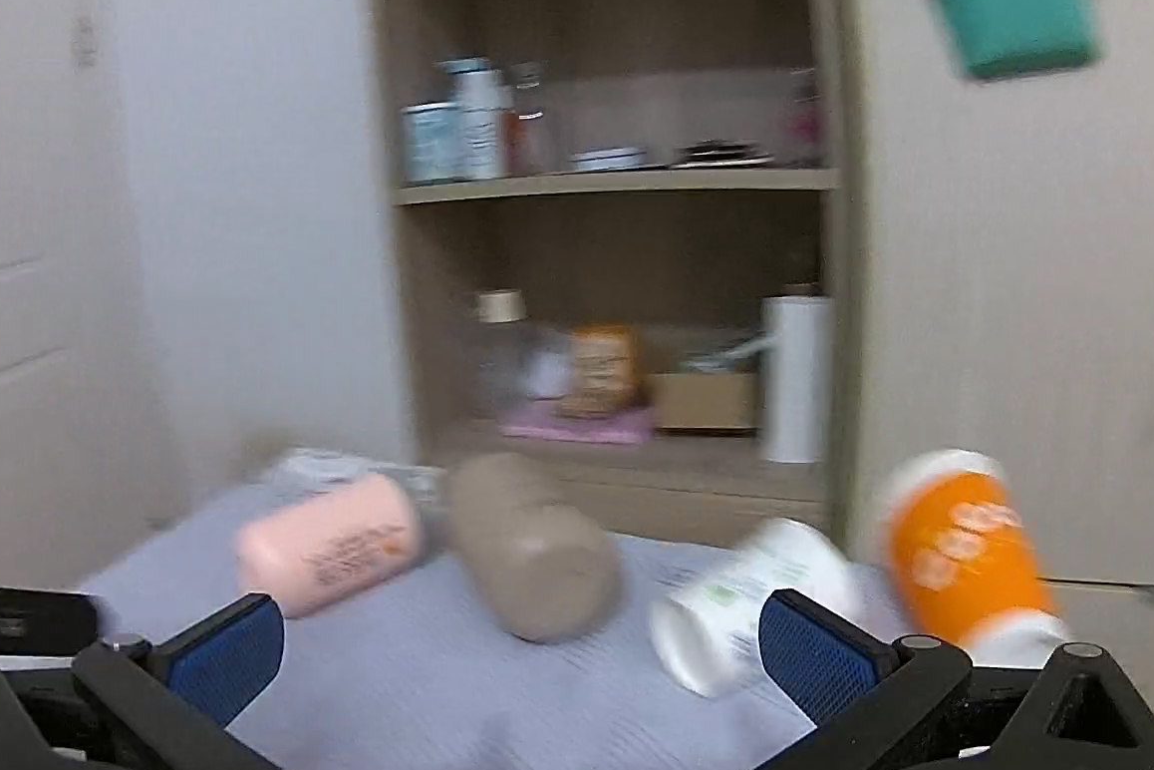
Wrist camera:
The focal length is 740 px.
Suppose two copies of the orange paper cup at pixel (951, 534) slid sideways at the same speed in opposite directions. Which way, left or right, is the one that exits the photo last going?
=> left
If this photo were rotated 180 degrees, would the pink bottle at pixel (330, 548) end up to the right or left of the orange paper cup at pixel (951, 534)?
=> right
Would lifting the pink bottle at pixel (330, 548) straight up in the picture leave it on the left side of the image?
=> yes
